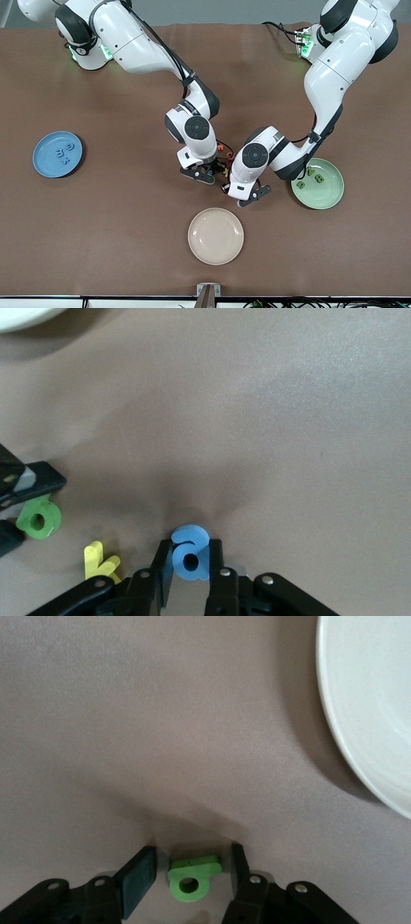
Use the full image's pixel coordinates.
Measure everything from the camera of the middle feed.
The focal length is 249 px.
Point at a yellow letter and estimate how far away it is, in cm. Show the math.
Position in the image: (99, 561)
Opposite edges: (84, 563), (119, 561)
Size in pixels = sqrt((119 - 84)^2 + (563 - 561)^2) = 35 px
Actual size ≈ 2.2 cm
Depth = focal length * actual size / size in pixels = 249 * 2.2 / 35 = 15.7 cm
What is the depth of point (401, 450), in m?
0.139
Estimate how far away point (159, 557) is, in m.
0.135
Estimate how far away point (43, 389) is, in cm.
15.5
